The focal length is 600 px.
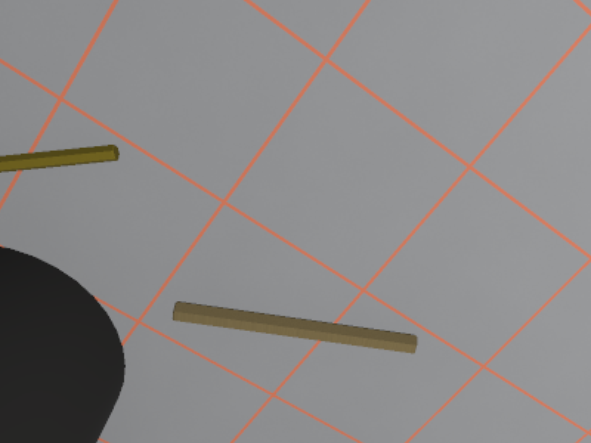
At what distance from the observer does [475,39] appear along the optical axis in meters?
0.138

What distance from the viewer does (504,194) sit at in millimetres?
154

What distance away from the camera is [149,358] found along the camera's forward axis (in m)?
0.183

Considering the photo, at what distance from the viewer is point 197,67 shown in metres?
0.146

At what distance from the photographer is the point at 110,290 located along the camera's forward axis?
17.4 centimetres

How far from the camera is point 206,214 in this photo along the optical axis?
162 millimetres

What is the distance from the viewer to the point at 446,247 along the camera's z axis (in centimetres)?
16.2

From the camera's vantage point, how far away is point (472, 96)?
0.473ft

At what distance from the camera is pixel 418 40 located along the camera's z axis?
14.0 centimetres
